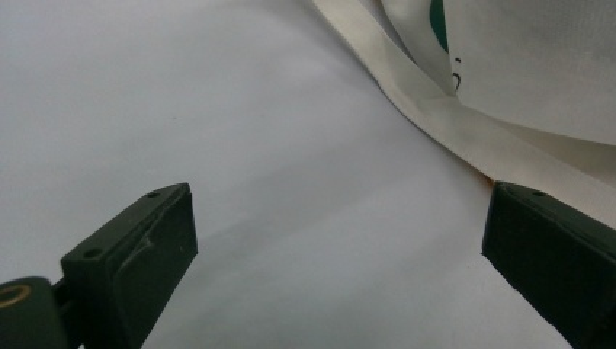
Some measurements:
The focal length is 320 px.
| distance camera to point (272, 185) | 14.6 cm |
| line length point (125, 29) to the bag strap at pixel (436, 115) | 16.5 cm |
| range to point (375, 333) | 13.6 cm |
